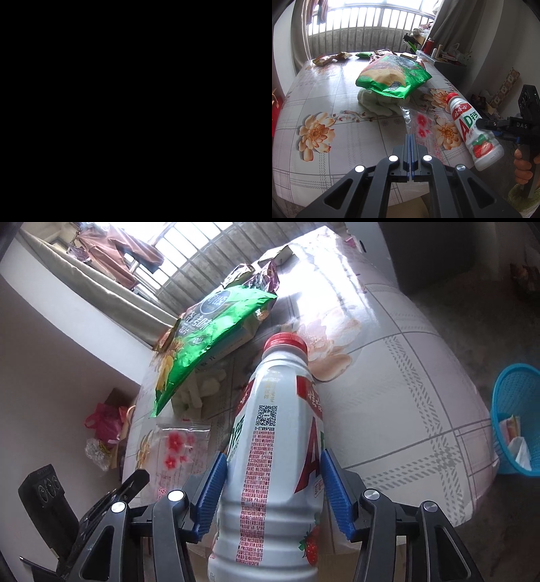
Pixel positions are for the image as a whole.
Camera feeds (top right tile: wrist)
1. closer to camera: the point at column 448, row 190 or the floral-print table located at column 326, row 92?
the point at column 448, row 190
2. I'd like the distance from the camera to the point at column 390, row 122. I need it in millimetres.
about 205 millimetres
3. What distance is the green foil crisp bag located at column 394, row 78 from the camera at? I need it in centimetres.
about 20.8 centimetres
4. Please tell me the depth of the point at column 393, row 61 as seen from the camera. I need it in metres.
about 0.261 metres
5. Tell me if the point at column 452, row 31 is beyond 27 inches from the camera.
yes
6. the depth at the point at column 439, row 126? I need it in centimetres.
about 22.1 centimetres
